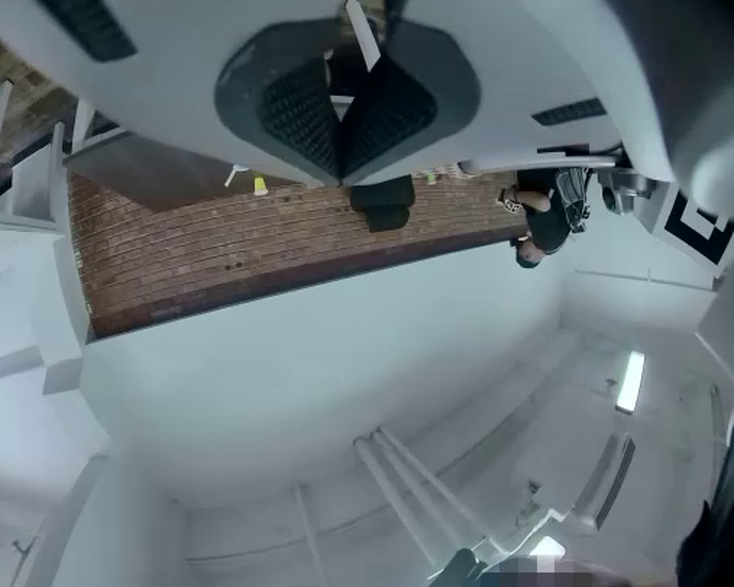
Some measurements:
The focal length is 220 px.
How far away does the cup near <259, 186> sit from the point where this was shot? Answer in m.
approximately 0.97 m
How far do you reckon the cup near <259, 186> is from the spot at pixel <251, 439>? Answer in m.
approximately 1.59 m
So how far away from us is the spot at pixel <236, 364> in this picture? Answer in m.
approximately 1.10 m
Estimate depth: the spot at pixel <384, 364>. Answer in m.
approximately 1.58 m
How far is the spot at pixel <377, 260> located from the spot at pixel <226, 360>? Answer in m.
approximately 1.19 m
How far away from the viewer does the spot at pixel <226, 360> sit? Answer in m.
approximately 1.07 m
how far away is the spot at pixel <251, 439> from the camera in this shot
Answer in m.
approximately 1.19 m
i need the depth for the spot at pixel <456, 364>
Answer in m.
approximately 1.99 m
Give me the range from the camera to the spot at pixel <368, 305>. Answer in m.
approximately 1.45 m
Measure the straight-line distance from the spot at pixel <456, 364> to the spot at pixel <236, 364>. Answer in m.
approximately 1.86 m
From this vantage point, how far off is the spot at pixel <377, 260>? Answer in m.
approximately 1.59 m
